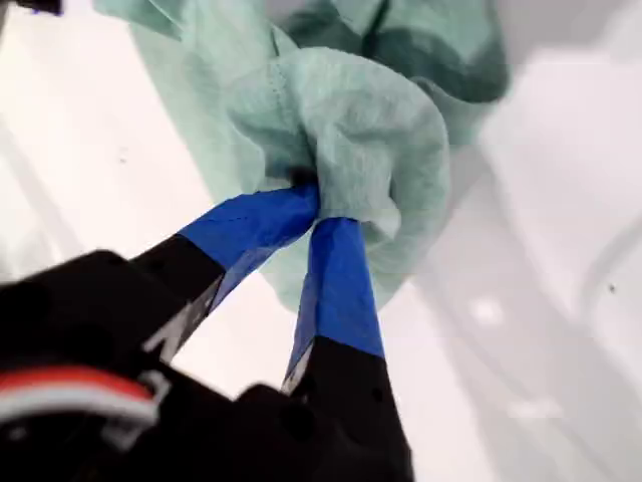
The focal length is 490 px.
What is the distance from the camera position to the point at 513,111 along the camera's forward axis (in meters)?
0.202

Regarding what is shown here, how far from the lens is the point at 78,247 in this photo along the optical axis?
1.466 feet

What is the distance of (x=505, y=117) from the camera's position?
204 mm
